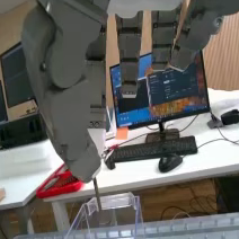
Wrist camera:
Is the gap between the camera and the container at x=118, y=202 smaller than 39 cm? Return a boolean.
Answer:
True
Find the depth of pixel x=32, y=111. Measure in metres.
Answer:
It's about 1.063 m away.
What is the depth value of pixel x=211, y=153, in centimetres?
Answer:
About 62.2 cm.
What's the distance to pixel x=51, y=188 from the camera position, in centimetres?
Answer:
65.9 cm.
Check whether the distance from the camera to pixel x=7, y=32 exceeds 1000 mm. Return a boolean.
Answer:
True
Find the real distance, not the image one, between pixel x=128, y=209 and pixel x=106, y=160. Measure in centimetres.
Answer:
They're about 53.9 cm apart.
